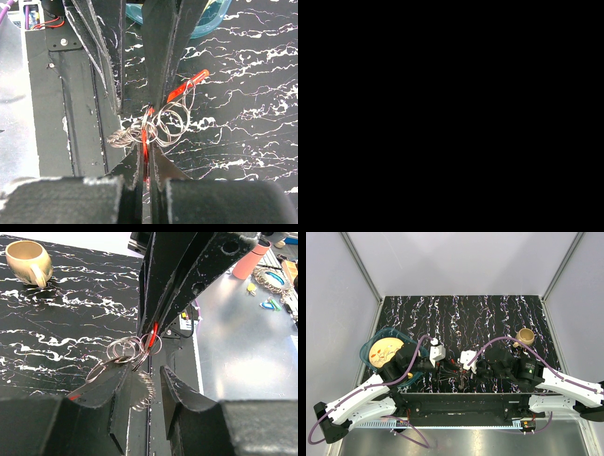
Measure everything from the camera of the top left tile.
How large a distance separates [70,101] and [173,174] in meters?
0.355

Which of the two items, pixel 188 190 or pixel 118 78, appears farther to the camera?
pixel 118 78

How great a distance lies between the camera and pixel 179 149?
410 mm

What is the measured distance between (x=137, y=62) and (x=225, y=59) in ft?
0.675

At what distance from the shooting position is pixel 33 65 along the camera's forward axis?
1.290ft

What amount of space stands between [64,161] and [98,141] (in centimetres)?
7.2

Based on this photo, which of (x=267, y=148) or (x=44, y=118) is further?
(x=267, y=148)

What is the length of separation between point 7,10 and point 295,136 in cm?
68.4

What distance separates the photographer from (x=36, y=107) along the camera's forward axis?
380 mm

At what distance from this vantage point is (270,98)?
1.521 feet

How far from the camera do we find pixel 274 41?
1.623 ft

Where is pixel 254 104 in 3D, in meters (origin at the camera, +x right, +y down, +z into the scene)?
(0.242, -0.018, 0.454)

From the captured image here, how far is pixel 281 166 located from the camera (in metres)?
0.436

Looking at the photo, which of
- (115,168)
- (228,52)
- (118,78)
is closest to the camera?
(115,168)

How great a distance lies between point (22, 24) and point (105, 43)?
421mm

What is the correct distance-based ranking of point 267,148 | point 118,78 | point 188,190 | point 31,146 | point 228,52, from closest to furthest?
point 188,190, point 118,78, point 31,146, point 267,148, point 228,52

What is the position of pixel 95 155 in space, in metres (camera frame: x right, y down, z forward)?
(-0.104, 0.084, 0.383)

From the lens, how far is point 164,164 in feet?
0.306

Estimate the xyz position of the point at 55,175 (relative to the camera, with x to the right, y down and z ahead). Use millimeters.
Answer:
(-174, 117, 364)

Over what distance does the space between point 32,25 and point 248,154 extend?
1.761 ft

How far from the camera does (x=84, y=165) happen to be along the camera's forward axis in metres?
0.376

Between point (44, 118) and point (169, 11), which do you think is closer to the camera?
point (169, 11)

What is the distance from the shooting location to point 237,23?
0.488 meters
